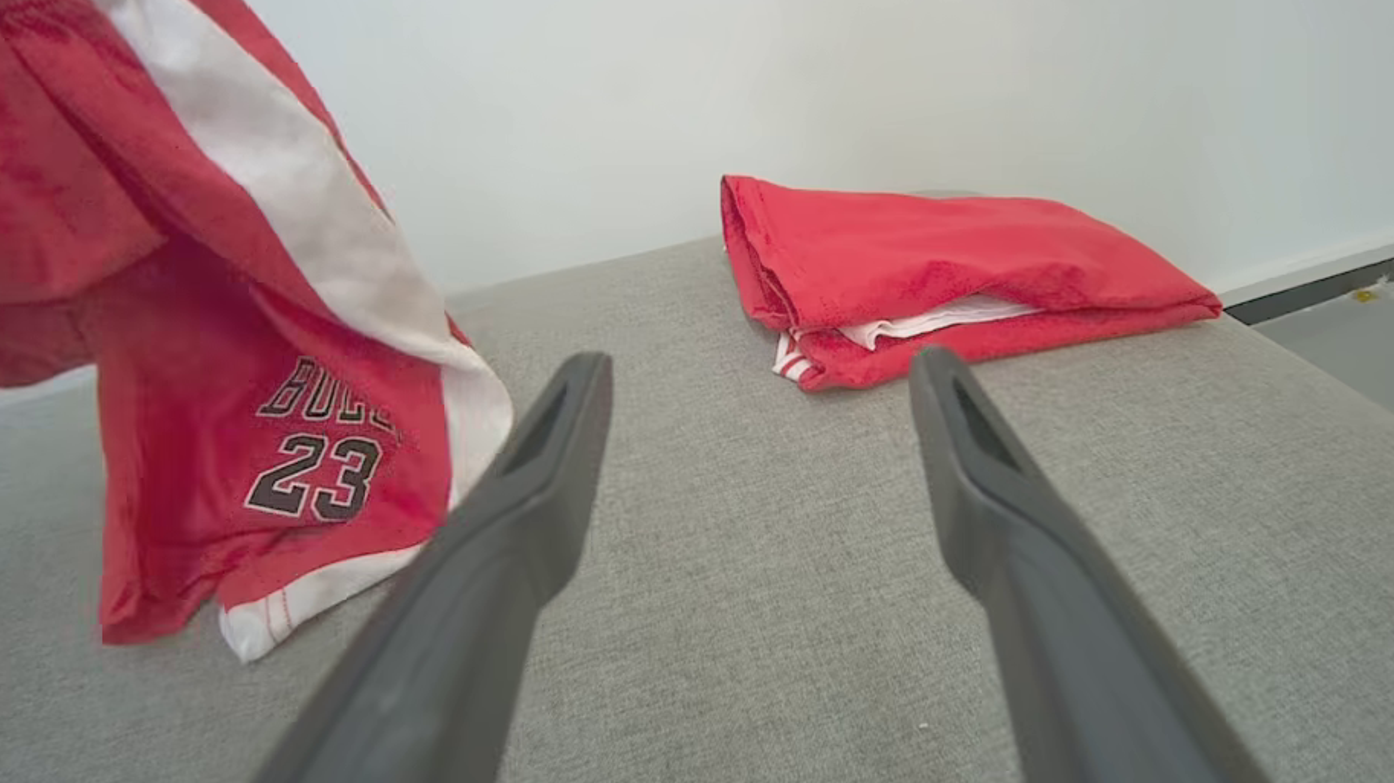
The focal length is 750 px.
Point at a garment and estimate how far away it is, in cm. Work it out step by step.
Location: (857, 261)
Endpoints: (735, 280), (1213, 317)
Size in pixels = √((1213 − 735)² + (317 − 280)²) = 479 px
Actual size ≈ 22.7 cm
Depth = focal length × actual size ÷ size in pixels = 750 × 22.7 ÷ 479 = 35.5 cm
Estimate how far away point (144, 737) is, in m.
0.203
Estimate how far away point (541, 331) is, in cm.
37.9
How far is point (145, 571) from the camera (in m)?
0.234
